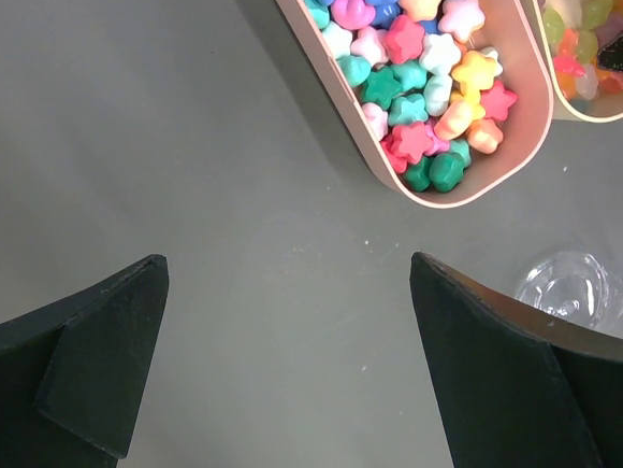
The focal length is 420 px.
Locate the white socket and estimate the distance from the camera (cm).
Not in this picture.
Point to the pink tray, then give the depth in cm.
(440, 198), 24.0 cm
